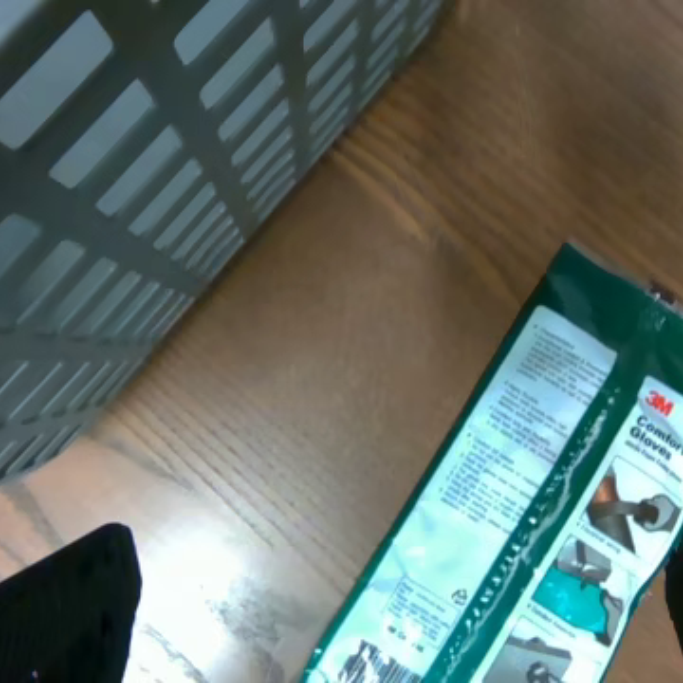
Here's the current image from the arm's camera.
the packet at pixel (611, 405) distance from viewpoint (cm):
33
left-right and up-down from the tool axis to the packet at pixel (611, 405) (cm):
right: 11, down: 10
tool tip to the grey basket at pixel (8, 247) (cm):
10
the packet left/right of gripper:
right
